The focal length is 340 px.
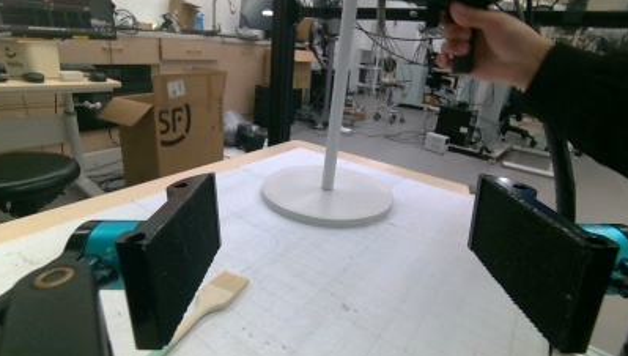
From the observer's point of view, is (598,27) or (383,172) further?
(598,27)

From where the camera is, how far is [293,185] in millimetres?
553

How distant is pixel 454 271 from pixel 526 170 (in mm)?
2880

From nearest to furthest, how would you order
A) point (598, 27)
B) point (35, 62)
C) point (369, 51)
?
point (598, 27) < point (35, 62) < point (369, 51)

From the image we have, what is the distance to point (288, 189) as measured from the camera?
534mm

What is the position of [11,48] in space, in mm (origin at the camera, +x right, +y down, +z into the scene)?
(-1223, -525, 1360)

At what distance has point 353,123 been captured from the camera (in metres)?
3.684

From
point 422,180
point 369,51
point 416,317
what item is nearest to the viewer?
point 416,317

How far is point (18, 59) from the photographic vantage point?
4.500 feet

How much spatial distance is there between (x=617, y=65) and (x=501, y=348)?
0.967 feet

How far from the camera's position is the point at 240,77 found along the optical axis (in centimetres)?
334.7

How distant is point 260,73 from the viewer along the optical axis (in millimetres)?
3556

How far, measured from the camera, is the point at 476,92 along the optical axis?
3176 millimetres

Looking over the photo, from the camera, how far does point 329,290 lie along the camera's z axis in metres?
0.344

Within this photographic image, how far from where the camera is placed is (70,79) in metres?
1.412

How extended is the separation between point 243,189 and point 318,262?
216 mm

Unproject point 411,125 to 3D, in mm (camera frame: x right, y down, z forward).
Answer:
(1096, -594, 3845)

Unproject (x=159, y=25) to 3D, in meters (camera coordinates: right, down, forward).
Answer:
(-1.312, -1.292, 2.868)

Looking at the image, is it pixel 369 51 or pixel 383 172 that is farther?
pixel 369 51

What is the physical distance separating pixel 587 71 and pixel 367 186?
318 mm

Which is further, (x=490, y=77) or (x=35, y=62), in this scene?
(x=35, y=62)

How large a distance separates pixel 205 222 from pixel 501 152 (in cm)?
344.8
